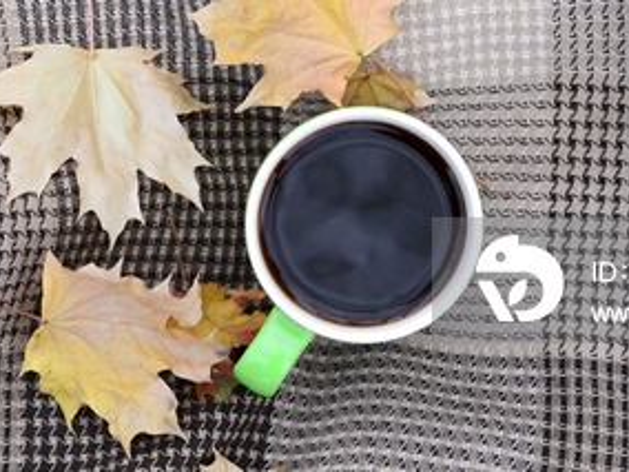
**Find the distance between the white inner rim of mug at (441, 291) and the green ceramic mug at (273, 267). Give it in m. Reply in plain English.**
Measured point to point, the white inner rim of mug at (441, 291) and the green ceramic mug at (273, 267) are 0.065 meters apart.

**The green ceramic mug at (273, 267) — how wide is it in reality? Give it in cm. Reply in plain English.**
To fit around the green ceramic mug at (273, 267), the fingers should spread 8.9 centimeters.

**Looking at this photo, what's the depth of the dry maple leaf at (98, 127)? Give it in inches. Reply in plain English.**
Measured from the camera, the dry maple leaf at (98, 127) is 30.3 inches away.

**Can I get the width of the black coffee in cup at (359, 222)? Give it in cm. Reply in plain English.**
The width across the black coffee in cup at (359, 222) works out to 7.8 centimeters.

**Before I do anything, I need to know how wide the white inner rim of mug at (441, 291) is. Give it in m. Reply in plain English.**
The real-world width of the white inner rim of mug at (441, 291) is close to 0.090 meters.

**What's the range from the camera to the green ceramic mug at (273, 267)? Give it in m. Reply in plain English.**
The camera sees the green ceramic mug at (273, 267) at a depth of 0.731 meters.

